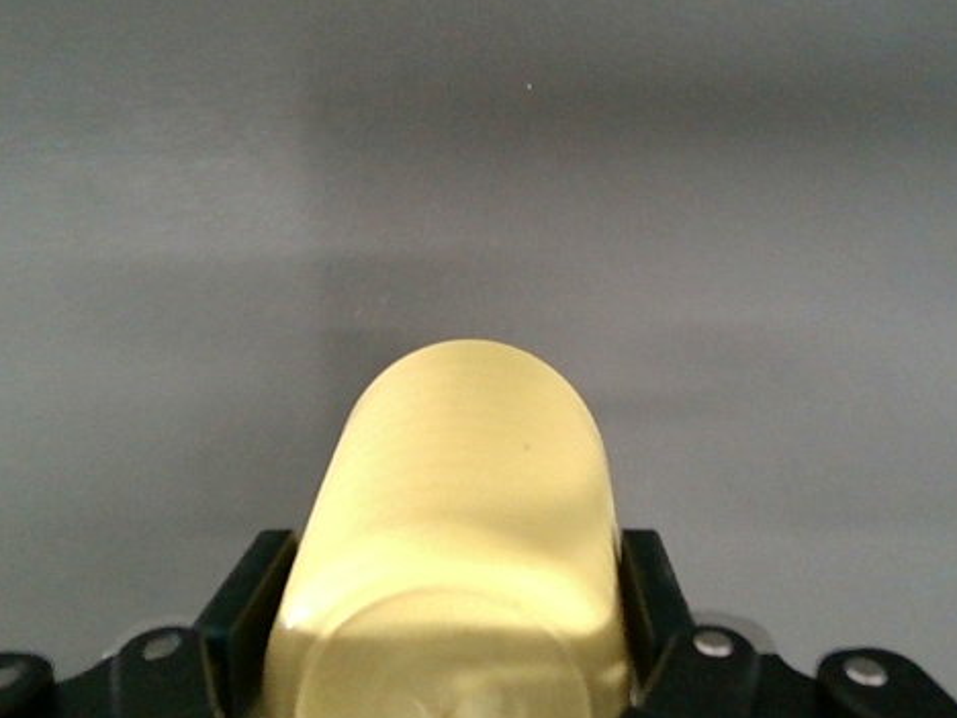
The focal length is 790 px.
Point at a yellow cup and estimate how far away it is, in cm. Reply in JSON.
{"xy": [444, 651], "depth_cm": 11.7}
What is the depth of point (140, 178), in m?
0.300
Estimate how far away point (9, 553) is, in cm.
32.8
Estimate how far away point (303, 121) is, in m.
0.293
